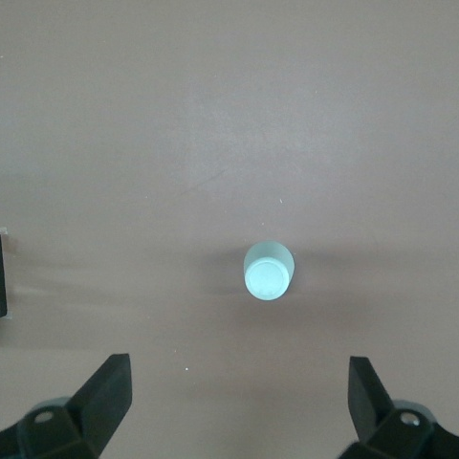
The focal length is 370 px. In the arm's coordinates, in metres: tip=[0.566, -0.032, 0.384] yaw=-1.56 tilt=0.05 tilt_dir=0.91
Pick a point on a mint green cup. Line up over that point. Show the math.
Mint green cup: pixel (269, 260)
Going straight down, the gripper lands at: (266, 257)
Offset right in the image ≈ 0.004 m
Offset up in the image ≈ -0.003 m
Image right, in the arm's axes = (cos(yaw), sin(yaw)) = (cos(-1.56), sin(-1.56)) = (0.011, -1.000)
Image up, in the arm's axes = (-sin(yaw), cos(yaw)) = (1.000, 0.011)
Move = offset right * image right + offset up * image up = 0.004 * (0.011, -1.000) + (-0.003) * (1.000, 0.011) = (-0.003, -0.004) m
Target = tip + move = (0.566, -0.032) + (-0.003, -0.004) = (0.563, -0.036) m
Distance to move = sqrt((-0.003)^2 + (-0.004)^2) = 0.005 m
Lined up before moving (within 0.02 m)? 0.005 < 0.02, so yes
